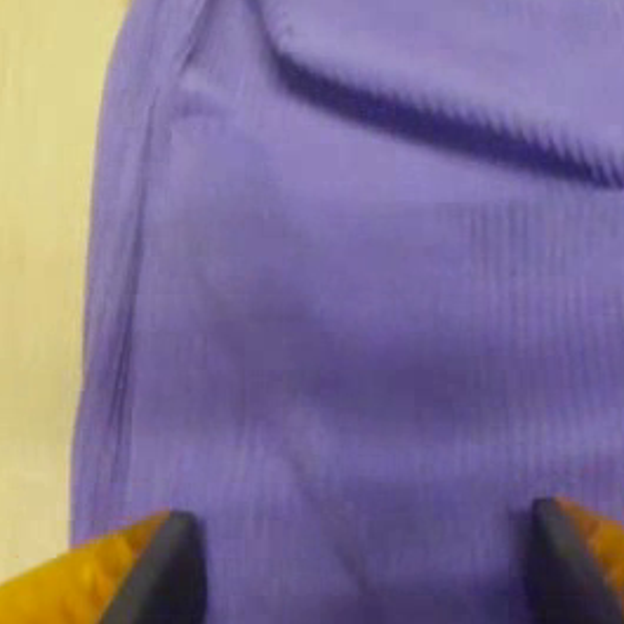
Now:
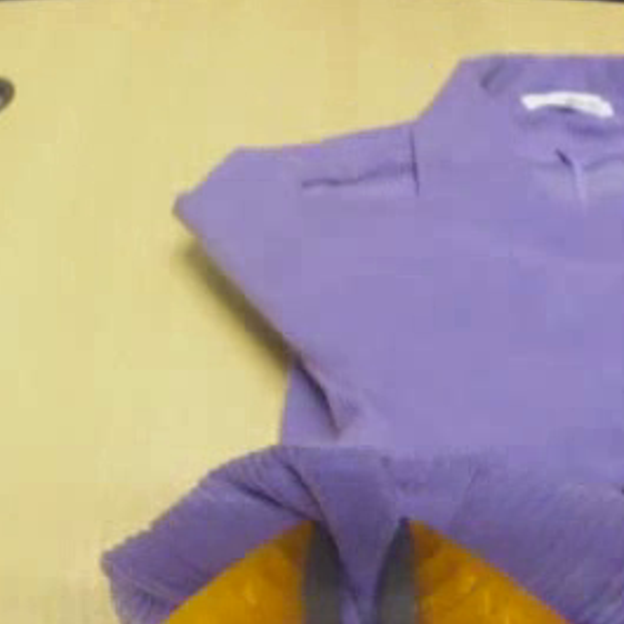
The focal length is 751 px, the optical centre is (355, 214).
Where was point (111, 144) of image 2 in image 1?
out of view
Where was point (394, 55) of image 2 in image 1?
out of view
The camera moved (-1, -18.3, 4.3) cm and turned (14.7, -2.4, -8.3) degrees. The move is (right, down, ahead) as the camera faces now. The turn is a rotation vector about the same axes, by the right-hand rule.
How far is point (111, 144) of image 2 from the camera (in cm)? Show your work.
In image 1: out of view, so can't triangulate
Depth ≈ 42.4 cm
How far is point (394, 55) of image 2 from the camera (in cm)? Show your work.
In image 1: out of view, so can't triangulate
Depth ≈ 50.2 cm
